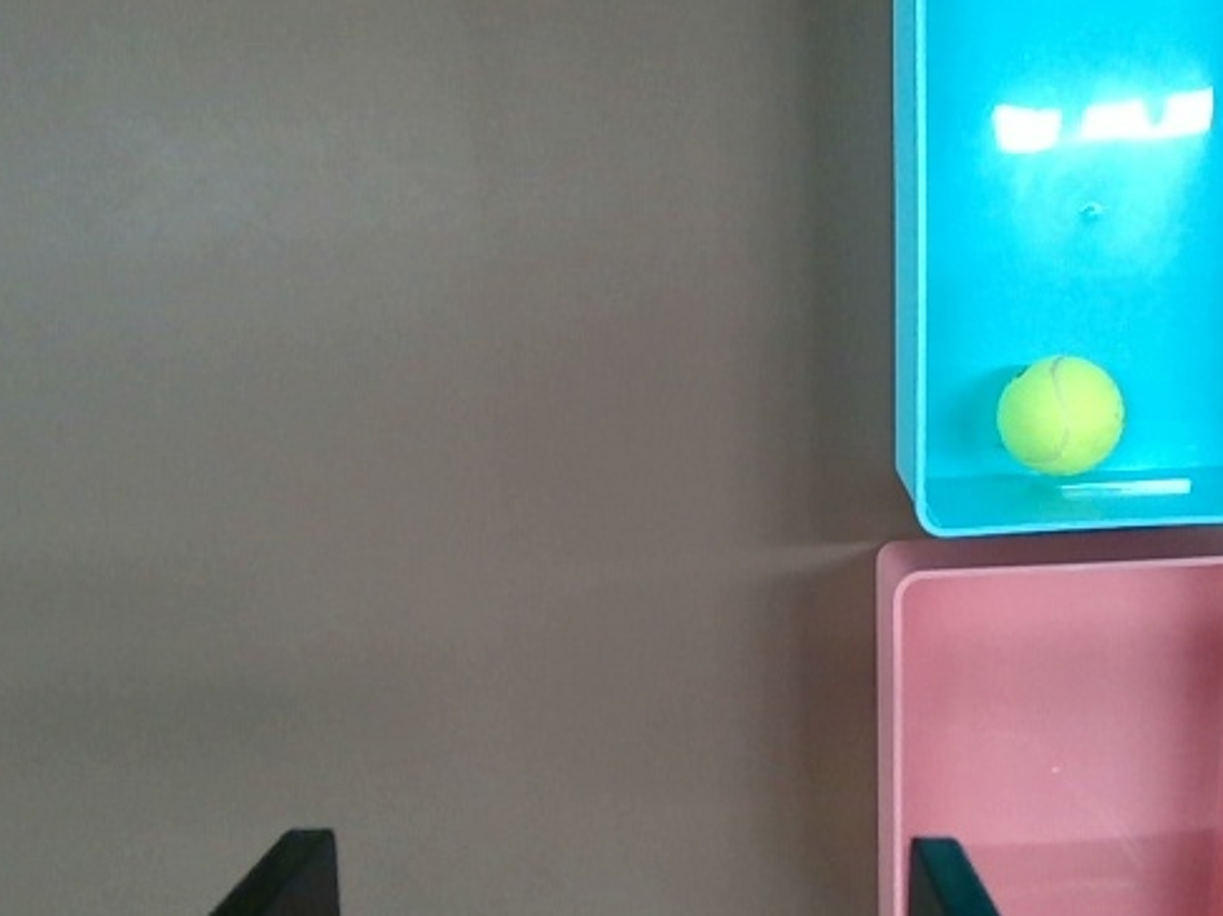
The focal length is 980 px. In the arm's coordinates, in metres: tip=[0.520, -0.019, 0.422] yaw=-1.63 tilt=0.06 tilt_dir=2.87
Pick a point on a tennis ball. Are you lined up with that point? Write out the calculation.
Tennis ball: pixel (1060, 411)
Spot straight below the gripper: (679, 480)
Offset right in the picture ≈ 0.204 m
Offset up in the picture ≈ 0.044 m
Picture right, in the arm's axes = (cos(yaw), sin(yaw)) = (cos(-1.63), sin(-1.63)) = (-0.059, -0.998)
Picture up, in the arm's axes = (-sin(yaw), cos(yaw)) = (0.998, -0.059)
Move = offset right · picture right + offset up · picture up = 0.204 · (-0.059, -0.998) + 0.044 · (0.998, -0.059) = (0.032, -0.206) m
Goal = tip + move = (0.520, -0.019) + (0.032, -0.206) = (0.552, -0.225) m
Distance to move = √(0.032² + (-0.206)²) = 0.208 m
Lined up (within 0.02 m)? 0.208 ≥ 0.02, so no
